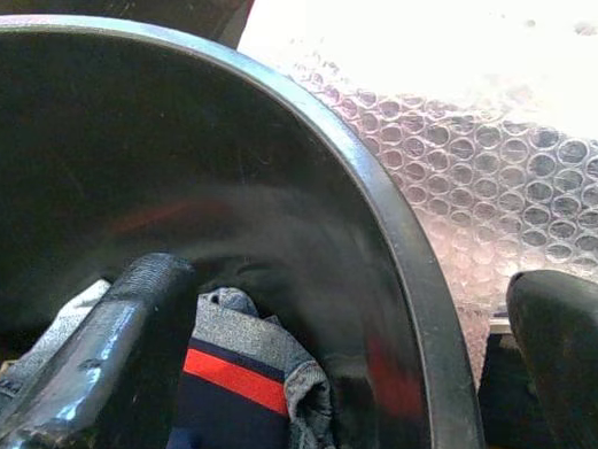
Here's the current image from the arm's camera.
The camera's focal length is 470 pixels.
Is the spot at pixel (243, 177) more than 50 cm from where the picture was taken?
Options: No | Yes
No
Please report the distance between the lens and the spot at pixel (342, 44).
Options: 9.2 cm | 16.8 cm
16.8 cm
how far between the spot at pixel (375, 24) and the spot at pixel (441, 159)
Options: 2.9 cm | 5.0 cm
5.0 cm
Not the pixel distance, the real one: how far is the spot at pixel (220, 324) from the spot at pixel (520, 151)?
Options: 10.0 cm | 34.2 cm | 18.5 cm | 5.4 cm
18.5 cm
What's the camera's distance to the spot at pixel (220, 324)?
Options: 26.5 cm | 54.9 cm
26.5 cm
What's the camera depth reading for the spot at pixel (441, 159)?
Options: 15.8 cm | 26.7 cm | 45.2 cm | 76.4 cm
15.8 cm
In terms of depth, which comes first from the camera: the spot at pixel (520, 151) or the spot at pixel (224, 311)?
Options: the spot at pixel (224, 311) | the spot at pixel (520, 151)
the spot at pixel (520, 151)
